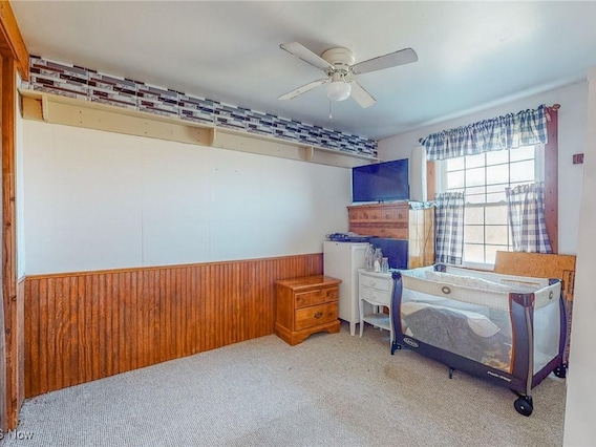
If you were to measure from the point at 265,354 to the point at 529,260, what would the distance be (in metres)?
2.59

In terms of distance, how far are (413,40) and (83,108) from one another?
2.52m

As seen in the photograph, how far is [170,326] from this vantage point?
9.20 ft

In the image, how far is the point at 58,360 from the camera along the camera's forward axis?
2355mm

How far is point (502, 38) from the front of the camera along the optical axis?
1.87 metres

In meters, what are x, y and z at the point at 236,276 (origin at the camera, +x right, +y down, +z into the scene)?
(-0.64, 0.55, 3.18)

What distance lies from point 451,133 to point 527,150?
0.75 m

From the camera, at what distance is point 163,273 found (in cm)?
278

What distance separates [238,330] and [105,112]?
7.62ft

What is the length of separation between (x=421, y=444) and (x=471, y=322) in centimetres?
98

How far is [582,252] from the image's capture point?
78 centimetres

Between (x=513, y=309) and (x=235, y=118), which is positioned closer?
(x=513, y=309)

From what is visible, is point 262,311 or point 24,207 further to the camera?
point 262,311

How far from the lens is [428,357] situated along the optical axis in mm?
2513

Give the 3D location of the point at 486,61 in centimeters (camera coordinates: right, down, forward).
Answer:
(139, -119, 215)

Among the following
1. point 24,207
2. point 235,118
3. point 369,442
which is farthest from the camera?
point 235,118

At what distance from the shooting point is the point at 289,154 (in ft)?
11.6

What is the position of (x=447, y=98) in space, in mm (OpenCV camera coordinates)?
(1429, -1196, 2805)

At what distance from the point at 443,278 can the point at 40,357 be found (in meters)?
3.23

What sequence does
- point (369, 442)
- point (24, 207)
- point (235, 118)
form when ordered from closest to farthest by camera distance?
point (369, 442)
point (24, 207)
point (235, 118)

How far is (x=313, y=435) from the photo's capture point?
179 cm

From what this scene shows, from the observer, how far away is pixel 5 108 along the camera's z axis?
1864mm

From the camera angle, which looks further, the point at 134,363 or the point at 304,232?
the point at 304,232
